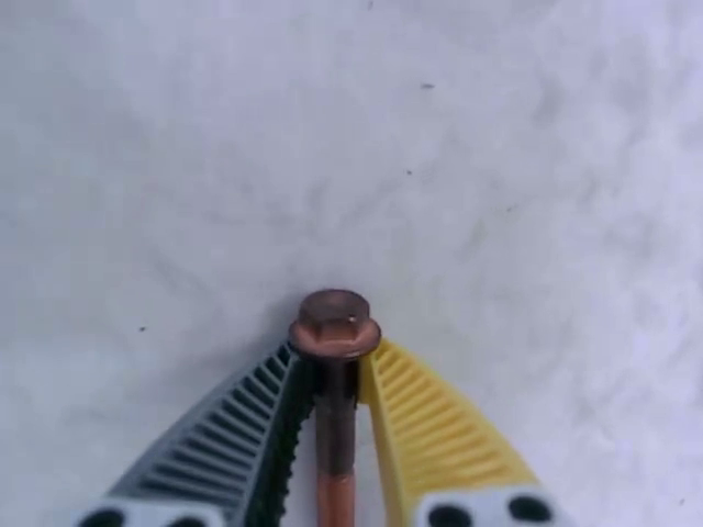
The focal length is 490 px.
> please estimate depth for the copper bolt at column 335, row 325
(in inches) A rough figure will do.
Estimated at 4 in.
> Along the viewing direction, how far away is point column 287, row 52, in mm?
102 mm or so.
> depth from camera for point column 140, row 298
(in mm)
It's 114 mm away.
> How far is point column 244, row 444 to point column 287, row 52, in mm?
Best guess: 78 mm.
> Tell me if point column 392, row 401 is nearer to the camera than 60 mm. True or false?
False.
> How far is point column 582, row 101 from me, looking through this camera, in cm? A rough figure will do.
Depth: 11 cm.
